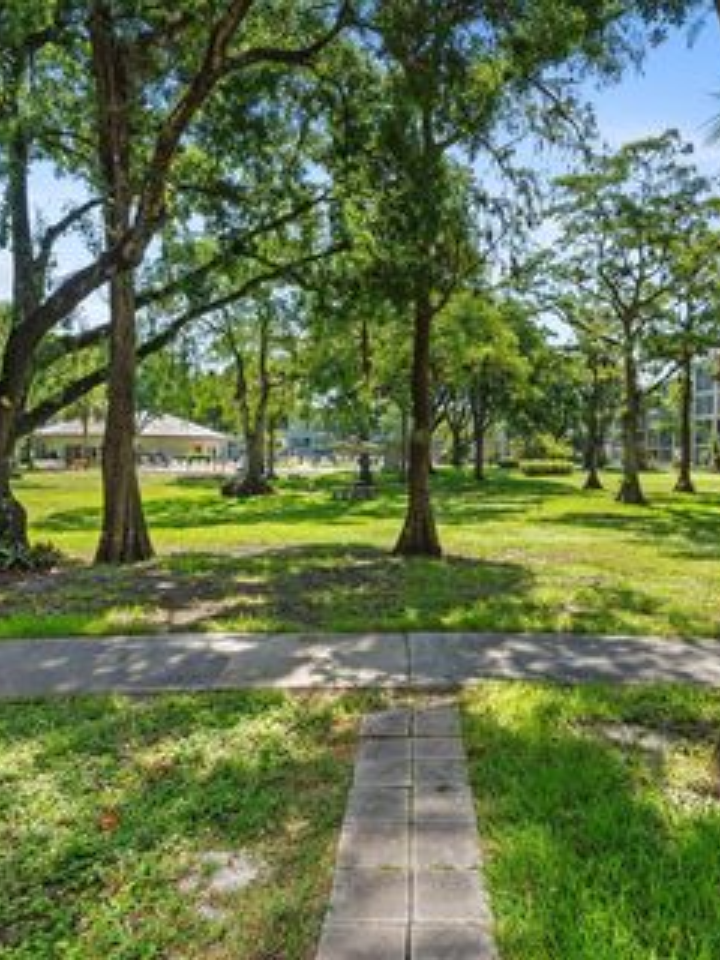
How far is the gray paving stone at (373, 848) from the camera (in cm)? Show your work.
Edges: (338, 845), (408, 845)
Physical size ≈ 26.6 cm
Size in the image = 408 - 338 = 70 px
Focal length ≈ 750 px
Distance = focal length · physical size / size in the image = 750 · 26.6 / 70 = 285.0 cm
